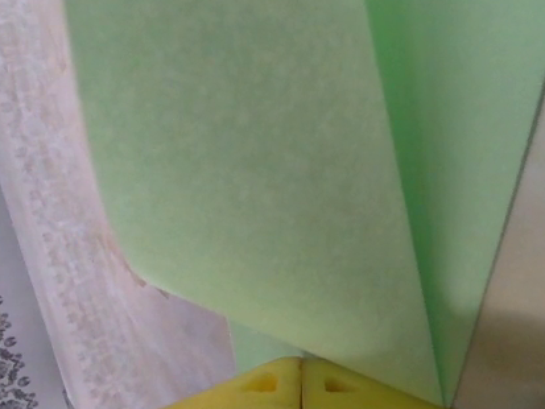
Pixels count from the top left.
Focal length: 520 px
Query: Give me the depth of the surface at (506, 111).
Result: ~5.0 centimetres
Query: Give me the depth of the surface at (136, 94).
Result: ~6.6 centimetres
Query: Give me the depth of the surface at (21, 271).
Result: ~69.5 centimetres
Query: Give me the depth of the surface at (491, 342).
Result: ~6.0 centimetres
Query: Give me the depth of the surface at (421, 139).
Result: ~6.0 centimetres
